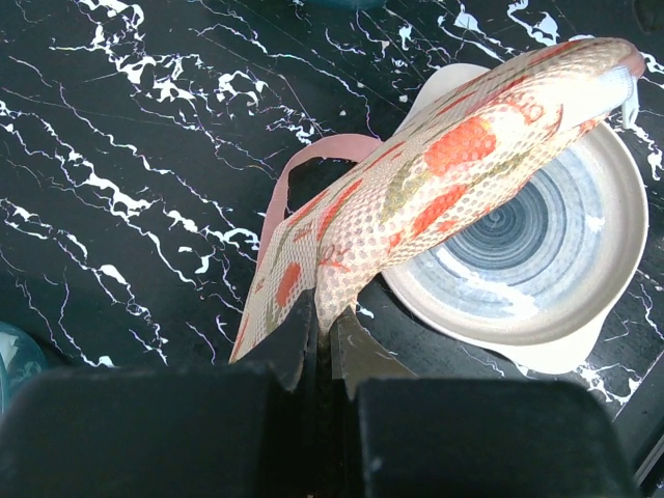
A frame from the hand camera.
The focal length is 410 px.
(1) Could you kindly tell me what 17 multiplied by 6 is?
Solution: 17 multiplied by 6 is 102.
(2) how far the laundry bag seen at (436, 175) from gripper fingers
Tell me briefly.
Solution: 6.3 cm, roughly.
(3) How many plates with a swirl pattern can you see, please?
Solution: There is one plate with a swirl pattern.
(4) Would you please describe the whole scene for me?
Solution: A dark gripper is holding a cream mesh item with an orange and green pattern and a pink strap. Beneath it, a pale dish with a blue-grey swirl rests on a black surface with white marble-like veins. Parts of teal objects show at the left and top edges.
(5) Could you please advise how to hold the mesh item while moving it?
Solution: Grip the fabric firmly, avoid snagging
